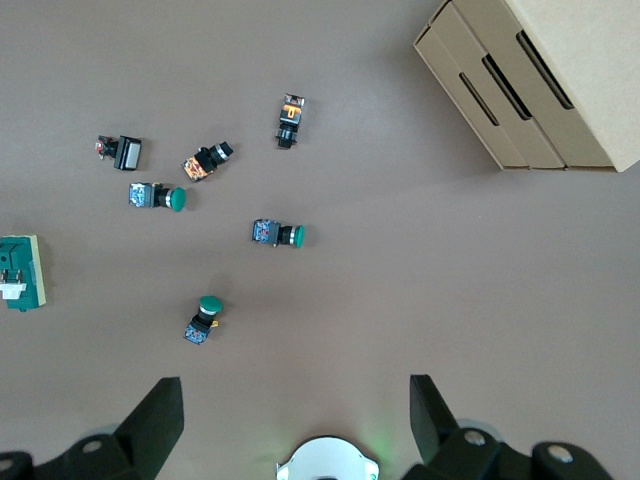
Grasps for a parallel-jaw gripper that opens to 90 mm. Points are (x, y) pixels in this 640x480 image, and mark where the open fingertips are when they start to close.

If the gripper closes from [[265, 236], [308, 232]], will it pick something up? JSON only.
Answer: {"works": false, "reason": "finger_hits_object"}

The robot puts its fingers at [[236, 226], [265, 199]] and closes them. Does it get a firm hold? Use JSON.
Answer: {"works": false, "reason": "misses"}

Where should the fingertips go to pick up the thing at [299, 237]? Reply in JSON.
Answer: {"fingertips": [[276, 248], [281, 215]]}

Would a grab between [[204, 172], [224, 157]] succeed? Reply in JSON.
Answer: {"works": false, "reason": "too_narrow"}

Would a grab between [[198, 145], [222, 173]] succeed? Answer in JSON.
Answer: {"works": true}

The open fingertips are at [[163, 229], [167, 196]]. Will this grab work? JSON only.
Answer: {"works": false, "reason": "finger_hits_object"}

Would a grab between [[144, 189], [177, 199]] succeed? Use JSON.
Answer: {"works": false, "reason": "too_narrow"}

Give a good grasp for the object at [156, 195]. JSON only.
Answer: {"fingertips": [[159, 211], [162, 177]]}

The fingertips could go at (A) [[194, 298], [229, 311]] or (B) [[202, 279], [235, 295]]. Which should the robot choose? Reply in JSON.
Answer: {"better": "A", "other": "misses"}

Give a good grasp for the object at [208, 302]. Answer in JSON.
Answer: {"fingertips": [[183, 328], [225, 301]]}

